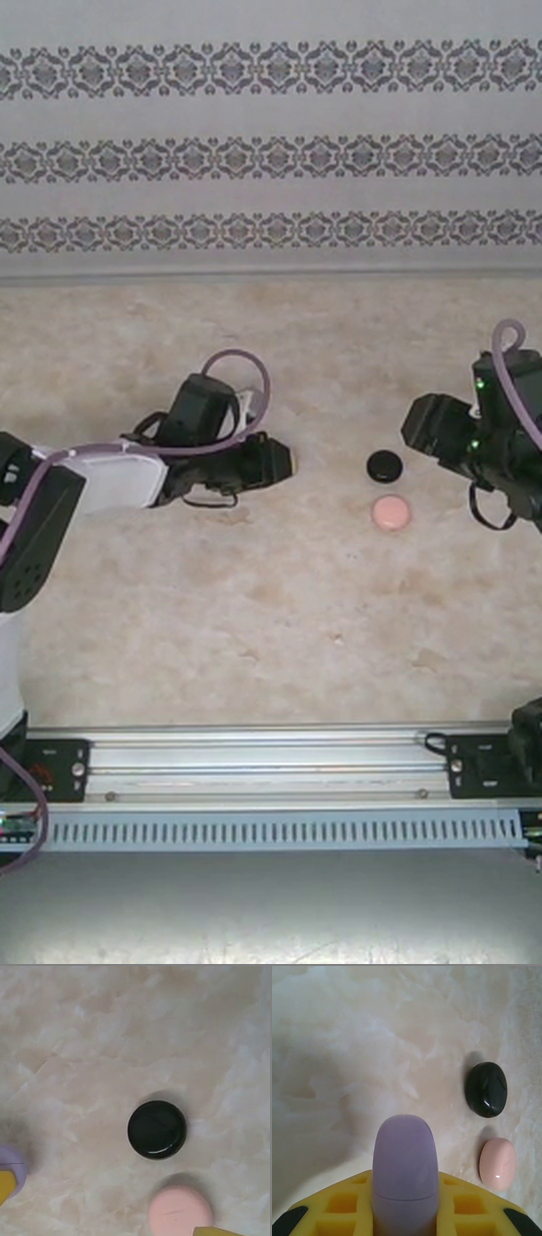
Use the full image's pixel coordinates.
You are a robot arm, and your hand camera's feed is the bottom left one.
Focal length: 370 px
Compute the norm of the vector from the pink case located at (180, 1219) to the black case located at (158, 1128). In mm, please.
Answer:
72 mm
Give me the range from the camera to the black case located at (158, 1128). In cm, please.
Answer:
29.7 cm
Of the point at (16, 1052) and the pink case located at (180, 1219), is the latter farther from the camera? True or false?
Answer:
False
